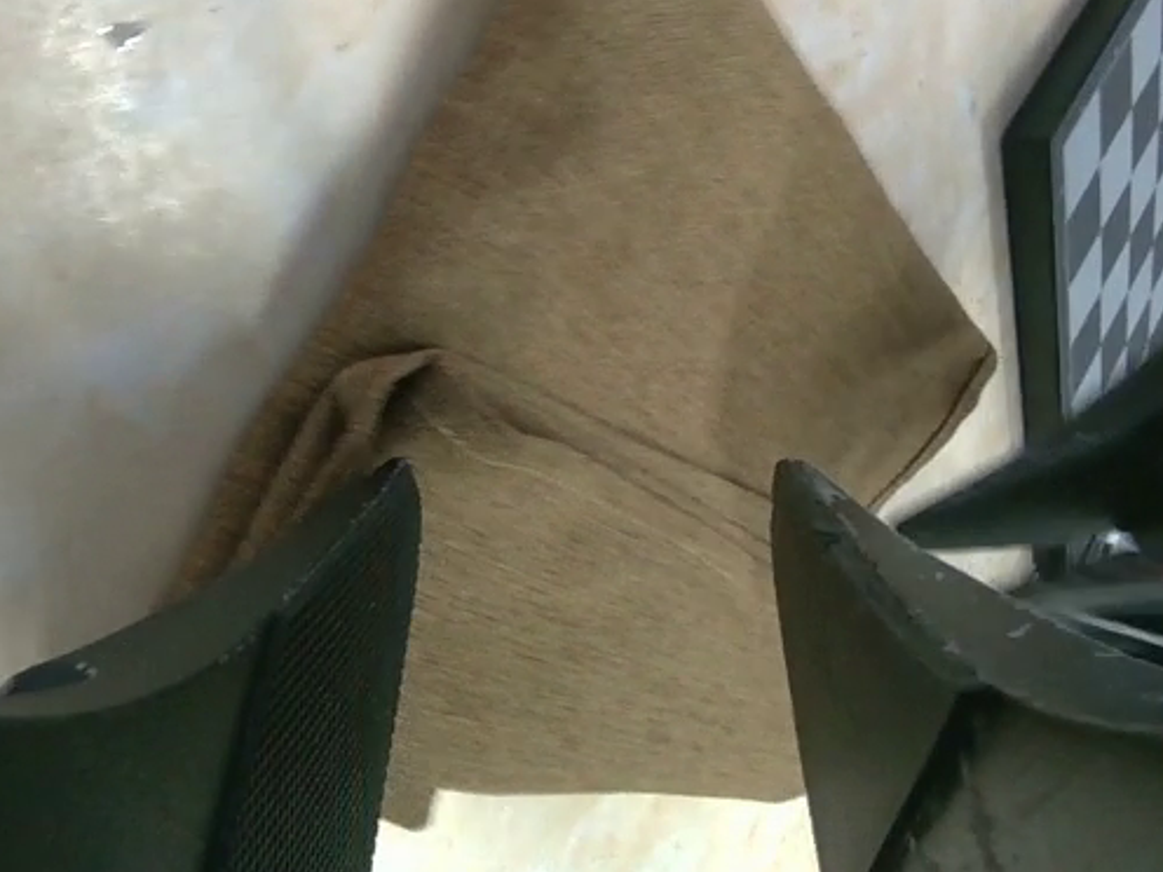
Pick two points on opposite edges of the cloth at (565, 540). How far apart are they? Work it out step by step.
Physical span ≈ 18.3 cm
Edge pixels: (398, 821), (826, 102)
Span in pixels = √((826 - 398)² + (821 - 102)²) = 837 px
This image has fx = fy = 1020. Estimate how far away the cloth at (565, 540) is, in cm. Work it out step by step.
Depth = focal length × physical span / span in pixels = 1020 × 18.3 / 837 = 22.3 cm
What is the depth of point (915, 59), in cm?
30.0
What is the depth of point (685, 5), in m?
0.196
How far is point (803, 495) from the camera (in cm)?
13.0
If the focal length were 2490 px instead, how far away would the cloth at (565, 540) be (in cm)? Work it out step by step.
Depth = focal length × physical span / span in pixels = 2490 × 18.3 / 837 = 54.4 cm
